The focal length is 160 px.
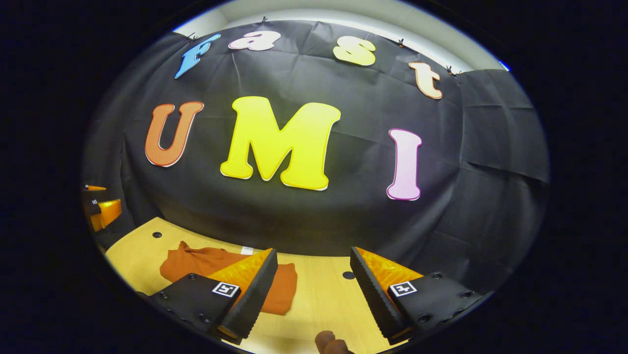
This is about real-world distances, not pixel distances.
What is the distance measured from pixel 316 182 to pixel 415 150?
0.411 meters

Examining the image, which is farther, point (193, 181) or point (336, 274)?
point (336, 274)

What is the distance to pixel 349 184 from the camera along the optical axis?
50.6 cm

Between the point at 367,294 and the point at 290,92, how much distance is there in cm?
54.8

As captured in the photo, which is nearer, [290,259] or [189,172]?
[189,172]

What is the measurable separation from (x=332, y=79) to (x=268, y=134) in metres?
0.311

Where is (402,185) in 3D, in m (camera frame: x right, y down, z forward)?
(0.328, 0.020, 0.528)

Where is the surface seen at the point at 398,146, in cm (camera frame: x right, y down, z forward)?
(30.3, -14.3, 50.3)

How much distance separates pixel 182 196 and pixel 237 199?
0.811ft

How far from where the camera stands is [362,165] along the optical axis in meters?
0.502

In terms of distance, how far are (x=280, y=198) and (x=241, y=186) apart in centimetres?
13.5

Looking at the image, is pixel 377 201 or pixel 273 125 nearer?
pixel 273 125

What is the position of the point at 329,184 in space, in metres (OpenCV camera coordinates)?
(0.048, 0.011, 0.497)

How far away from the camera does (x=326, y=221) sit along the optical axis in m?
0.532

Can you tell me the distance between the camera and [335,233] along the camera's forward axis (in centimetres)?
56.0

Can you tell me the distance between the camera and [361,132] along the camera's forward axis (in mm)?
482

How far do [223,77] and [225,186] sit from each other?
44.9cm

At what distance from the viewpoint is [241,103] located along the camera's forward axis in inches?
16.09

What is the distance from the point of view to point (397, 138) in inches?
19.64

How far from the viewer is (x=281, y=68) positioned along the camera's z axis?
40.1 centimetres

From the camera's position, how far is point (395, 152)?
1.663ft
